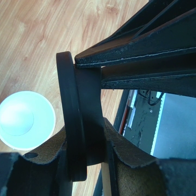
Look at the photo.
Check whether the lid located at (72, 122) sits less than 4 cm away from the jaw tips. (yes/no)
No.
